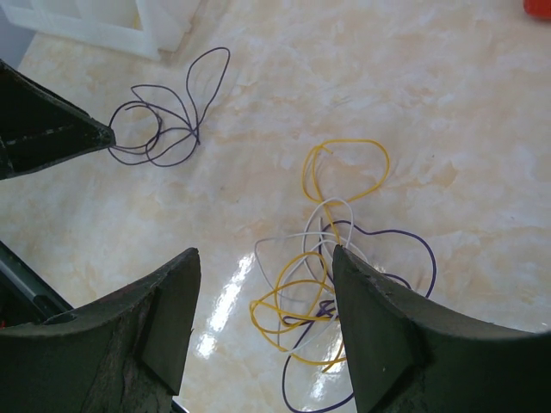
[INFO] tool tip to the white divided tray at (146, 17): 33 centimetres
